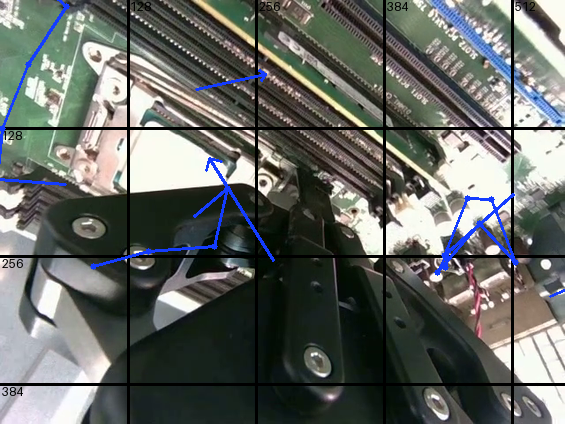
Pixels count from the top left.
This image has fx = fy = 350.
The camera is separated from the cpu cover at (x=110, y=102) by 13.9cm.
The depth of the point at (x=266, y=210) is 11.3cm.
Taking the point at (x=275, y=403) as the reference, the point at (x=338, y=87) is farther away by 5.0cm.
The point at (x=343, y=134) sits 14.0cm from the camera.
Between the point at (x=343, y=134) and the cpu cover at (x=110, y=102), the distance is 9.4cm.
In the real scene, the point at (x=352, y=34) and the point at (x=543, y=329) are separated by 14.5cm, point to point.
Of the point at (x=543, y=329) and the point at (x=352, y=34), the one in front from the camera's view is the point at (x=352, y=34).
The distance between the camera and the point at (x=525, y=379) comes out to 14.7cm.
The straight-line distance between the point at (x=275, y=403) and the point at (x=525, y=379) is 14.2cm.
